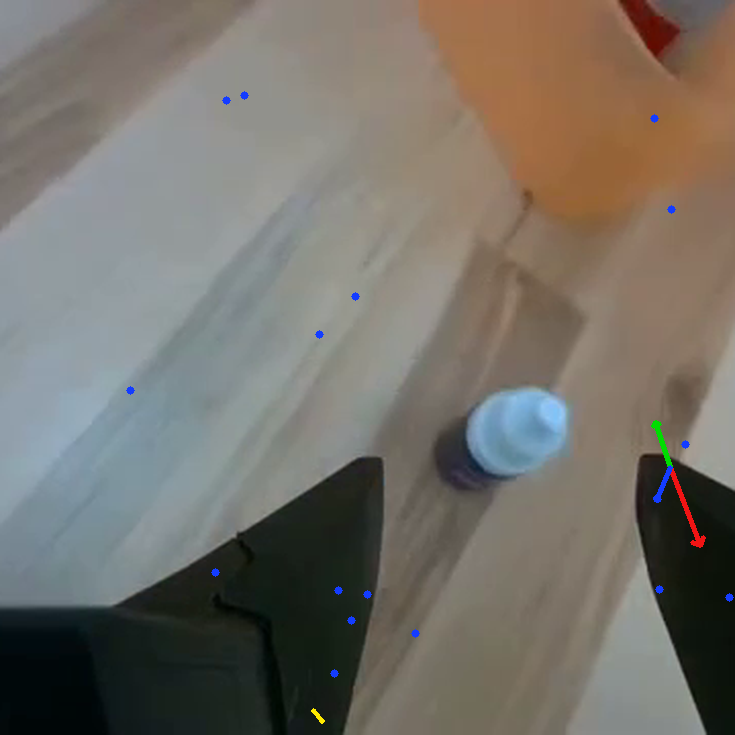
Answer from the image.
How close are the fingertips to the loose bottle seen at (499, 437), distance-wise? 2.8 centimetres
